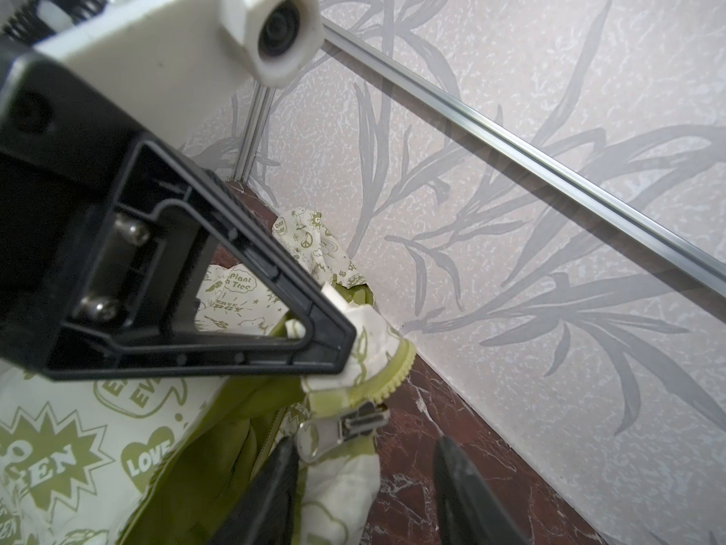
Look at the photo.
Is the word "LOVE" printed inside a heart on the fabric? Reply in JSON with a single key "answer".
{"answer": "yes"}
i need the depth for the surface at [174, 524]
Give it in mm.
258 millimeters
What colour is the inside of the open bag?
Olive or lime green
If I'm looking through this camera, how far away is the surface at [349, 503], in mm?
93 millimeters
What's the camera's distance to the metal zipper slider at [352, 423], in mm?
97 millimeters
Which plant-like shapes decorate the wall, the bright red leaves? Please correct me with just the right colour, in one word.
Grey
